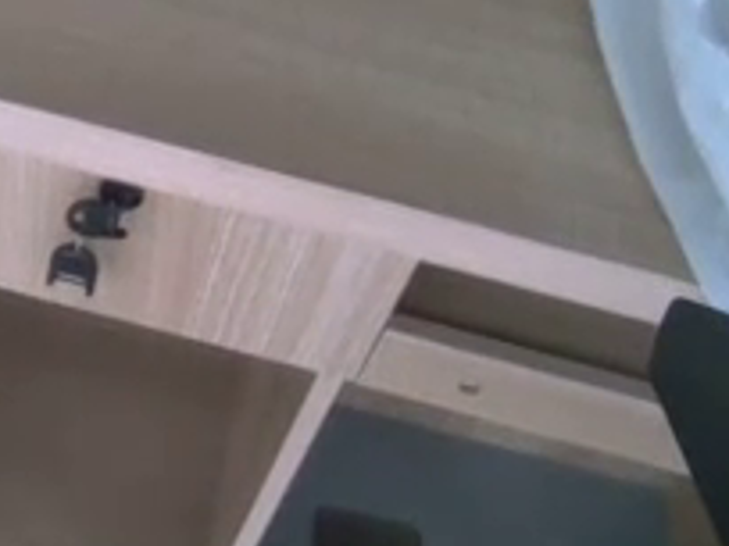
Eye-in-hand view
point 580,455 z distance from camera - 139.8 centimeters
point 251,280–point 534,383 distance - 15.6 centimeters
estimated depth of point 251,280 - 59.5 centimeters
point 323,190 depth from viewpoint - 52.8 centimeters
measured distance point 394,487 to point 219,476 - 27.7 centimeters
d(point 323,190, point 580,455) - 93.9 centimeters
point 219,476 depth value - 106.6 centimeters
viewer distance to point 259,233 - 57.0 centimeters
